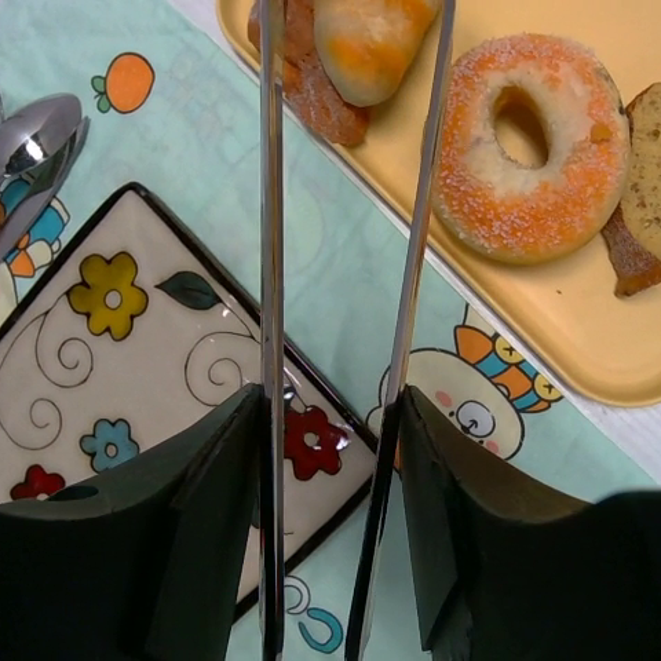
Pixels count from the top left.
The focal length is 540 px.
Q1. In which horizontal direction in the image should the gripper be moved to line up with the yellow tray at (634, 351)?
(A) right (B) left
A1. (A) right

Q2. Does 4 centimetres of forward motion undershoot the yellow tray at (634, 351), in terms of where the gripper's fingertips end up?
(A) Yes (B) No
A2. (A) Yes

